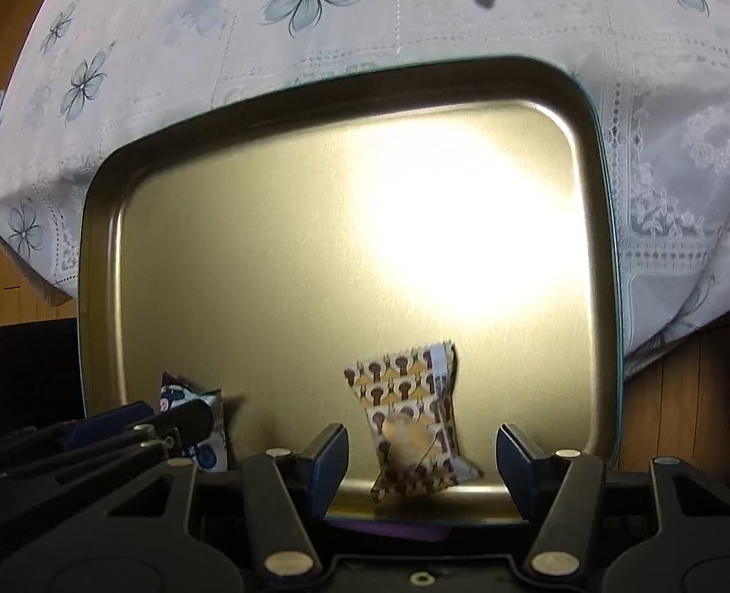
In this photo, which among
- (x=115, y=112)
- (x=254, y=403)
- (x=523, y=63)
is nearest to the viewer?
(x=523, y=63)

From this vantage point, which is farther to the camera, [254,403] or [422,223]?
[254,403]

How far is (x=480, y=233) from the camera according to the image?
0.211m

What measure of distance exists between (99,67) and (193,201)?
23.0 cm

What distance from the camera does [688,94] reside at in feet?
0.607

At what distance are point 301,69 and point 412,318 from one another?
170 mm

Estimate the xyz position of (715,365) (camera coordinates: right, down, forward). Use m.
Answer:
(0.399, 0.075, 0.404)

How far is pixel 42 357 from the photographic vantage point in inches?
11.07

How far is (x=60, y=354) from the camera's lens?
29.9 centimetres

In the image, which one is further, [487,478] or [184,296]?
[184,296]

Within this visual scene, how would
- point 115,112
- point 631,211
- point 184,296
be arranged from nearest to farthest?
point 631,211
point 184,296
point 115,112

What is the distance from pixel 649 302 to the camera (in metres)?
0.206

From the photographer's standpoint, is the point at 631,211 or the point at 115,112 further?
the point at 115,112

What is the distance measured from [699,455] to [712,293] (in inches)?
12.70

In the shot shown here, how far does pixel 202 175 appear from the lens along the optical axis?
0.880ft

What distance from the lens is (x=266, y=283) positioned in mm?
247

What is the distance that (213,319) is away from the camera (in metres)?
0.257

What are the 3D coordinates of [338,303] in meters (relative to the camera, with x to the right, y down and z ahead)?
(-0.014, 0.003, 0.232)

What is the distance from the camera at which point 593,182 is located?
0.186 m

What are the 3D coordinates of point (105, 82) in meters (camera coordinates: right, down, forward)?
(-0.242, -0.194, 0.331)

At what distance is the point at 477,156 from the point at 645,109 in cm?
10.1

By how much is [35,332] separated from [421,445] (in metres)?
0.302

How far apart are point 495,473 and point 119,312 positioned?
260 millimetres
